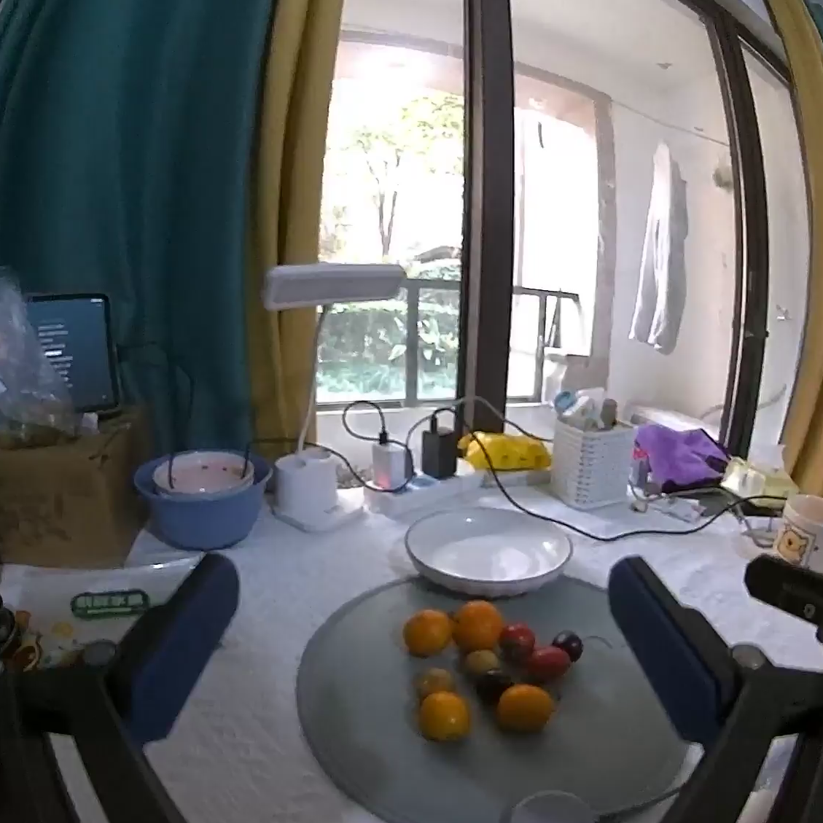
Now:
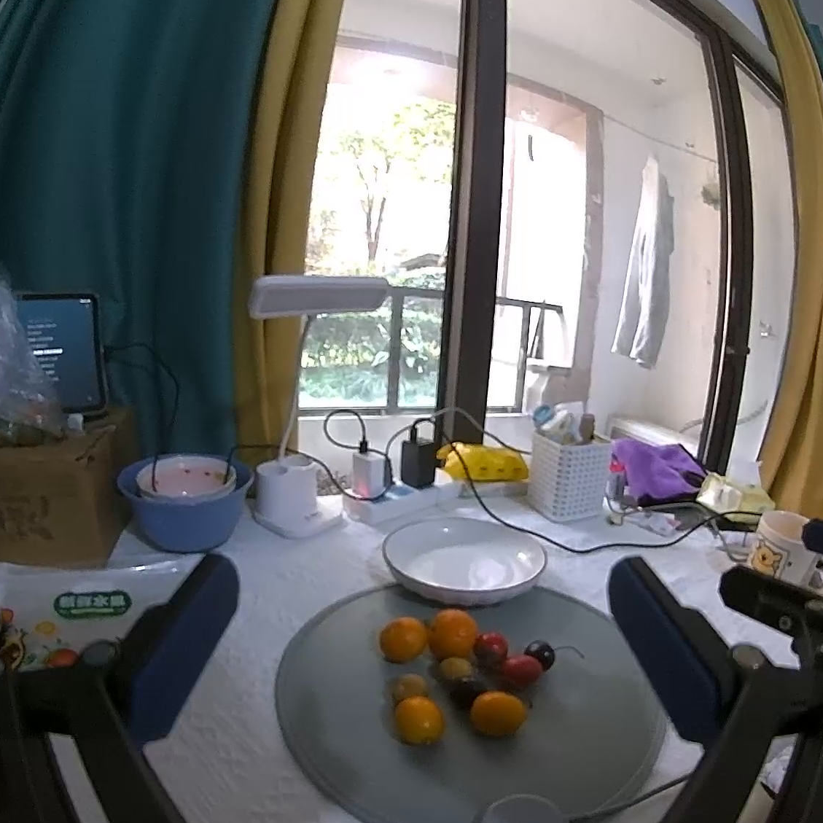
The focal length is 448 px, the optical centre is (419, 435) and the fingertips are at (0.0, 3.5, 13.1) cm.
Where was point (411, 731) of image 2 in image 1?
[437, 727]
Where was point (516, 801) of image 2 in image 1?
[544, 798]
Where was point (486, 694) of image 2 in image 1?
[513, 687]
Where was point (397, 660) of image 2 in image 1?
[422, 653]
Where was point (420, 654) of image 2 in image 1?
[445, 647]
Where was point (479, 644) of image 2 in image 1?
[505, 635]
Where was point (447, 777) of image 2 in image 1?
[473, 774]
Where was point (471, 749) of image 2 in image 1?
[498, 745]
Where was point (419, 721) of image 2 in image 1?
[445, 716]
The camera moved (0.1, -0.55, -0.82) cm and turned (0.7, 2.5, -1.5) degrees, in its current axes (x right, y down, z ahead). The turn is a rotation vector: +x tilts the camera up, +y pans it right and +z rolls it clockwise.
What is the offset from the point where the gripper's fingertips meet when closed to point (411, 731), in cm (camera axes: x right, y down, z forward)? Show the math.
Same point in image 1: (437, 727)
Lens distortion: too large to triangulate
Depth: about 24.2 cm
Right of the camera: about -0.5 cm
Down from the camera: about 19.0 cm
Offset = (right, down, depth) - fingertips = (-0.5, 19.0, 24.2) - (0.0, 3.5, 13.1) = (-0.5, 15.5, 11.1) cm
Is that point where the fingertips would close? no
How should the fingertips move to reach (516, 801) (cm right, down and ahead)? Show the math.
Same point in image 1: (544, 798)
Lens distortion: too large to triangulate
Depth: about 19.6 cm
Right of the camera: about 5.8 cm
Down from the camera: about 21.9 cm
Offset = (right, down, depth) - fingertips = (5.8, 21.9, 19.6) - (0.0, 3.5, 13.1) = (5.8, 18.4, 6.5) cm
Is that point where the fingertips would close? no
